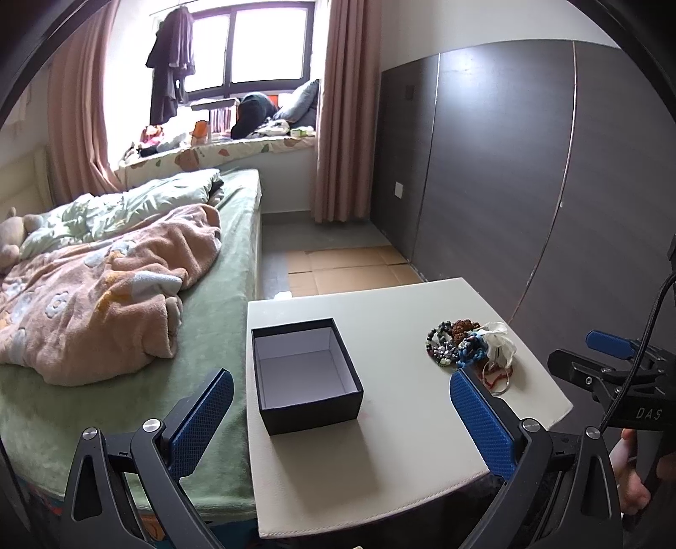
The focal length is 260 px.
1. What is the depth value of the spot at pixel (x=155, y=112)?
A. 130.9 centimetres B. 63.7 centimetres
A.
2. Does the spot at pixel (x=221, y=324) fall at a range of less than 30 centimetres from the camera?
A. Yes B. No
B.
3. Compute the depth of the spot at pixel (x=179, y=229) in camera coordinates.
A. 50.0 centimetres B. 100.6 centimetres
A.
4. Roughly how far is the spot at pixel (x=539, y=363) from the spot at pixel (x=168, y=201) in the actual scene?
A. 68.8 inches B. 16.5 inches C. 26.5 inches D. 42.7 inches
D.
